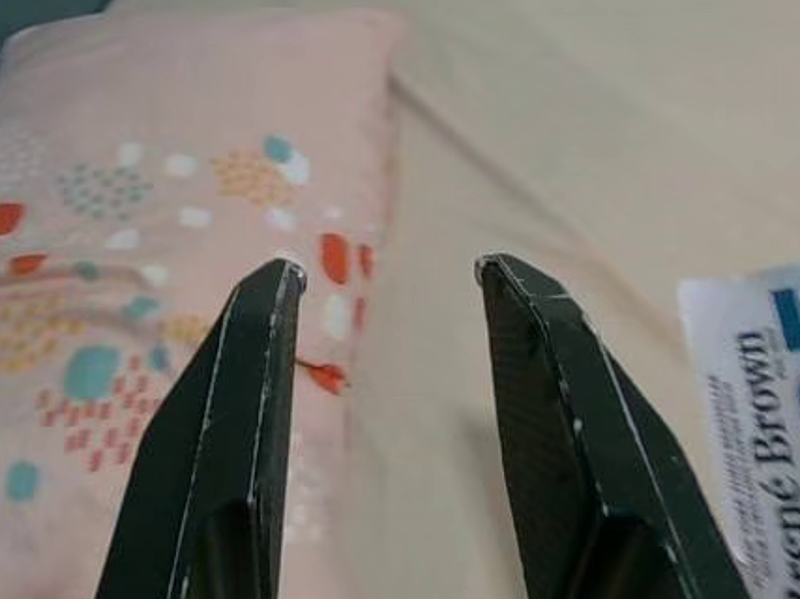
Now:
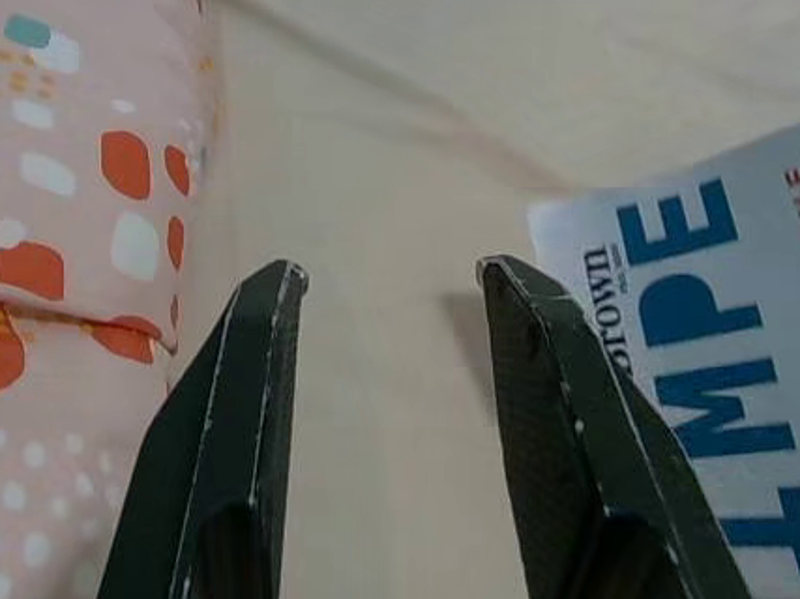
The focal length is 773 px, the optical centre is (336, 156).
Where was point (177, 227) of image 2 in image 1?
[361, 305]
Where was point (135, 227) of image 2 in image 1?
[337, 304]
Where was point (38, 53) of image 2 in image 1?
[284, 168]
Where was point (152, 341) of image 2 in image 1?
[338, 381]
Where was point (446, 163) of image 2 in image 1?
[559, 273]
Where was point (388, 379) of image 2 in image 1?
[488, 431]
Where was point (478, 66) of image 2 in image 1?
[599, 192]
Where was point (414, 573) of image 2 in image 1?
[485, 562]
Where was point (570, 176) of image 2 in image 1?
[654, 300]
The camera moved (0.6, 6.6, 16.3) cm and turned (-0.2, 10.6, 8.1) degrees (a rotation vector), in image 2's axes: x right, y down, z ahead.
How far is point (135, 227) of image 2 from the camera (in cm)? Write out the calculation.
In image 1: (337, 304)
Lens distortion: small
Without the rotation = (337, 304) rotated by (0.2, -10.6, -8.1) degrees = (214, 312)
Parallax in y = 312 − 227 = 85 px
Pixels from centre = 312 − 156 = 156 px
Depth = (focal length × move down − pixels from centre × move ahead) ÷ parallax = (773 × 6.6 − 156 × 16.3) ÷ 85 = (5101.8 − 2542.8) ÷ 85 = 2559 ÷ 85 = 30.1 cm
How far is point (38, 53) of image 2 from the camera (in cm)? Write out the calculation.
In image 1: (284, 168)
Lens distortion: small
Without the rotation = (284, 168) rotated by (0.2, -10.6, -8.1) degrees = (139, 183)
Parallax in y = 183 − 53 = 130 px
Pixels from centre = 183 − 156 = 27 px
Depth = (focal length × move down − pixels from centre × move ahead) ÷ parallax = (773 × 6.6 − 27 × 16.3) ÷ 130 = (5101.8 − 440.1) ÷ 130 = 4661.7 ÷ 130 = 35.9 cm
